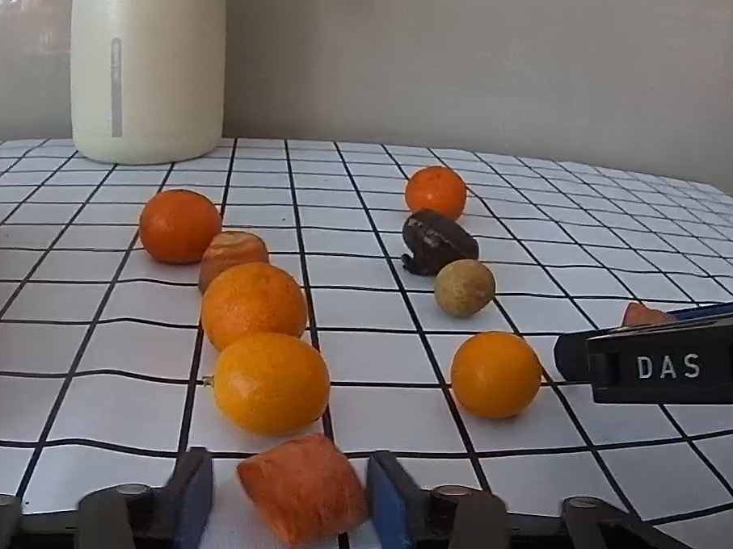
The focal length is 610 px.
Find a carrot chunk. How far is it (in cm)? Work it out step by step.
Position in the image: (305, 490)
Endpoints: (281, 444), (329, 539)
Size in pixels = √((329 - 281)² + (539 - 444)²) = 106 px
Real size ≈ 2.7 cm
Depth = focal length × real size / size in pixels = 610 × 2.7 / 106 = 15.5 cm
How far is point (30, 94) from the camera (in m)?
0.564
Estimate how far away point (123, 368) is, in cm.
22.4
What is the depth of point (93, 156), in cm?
47.1
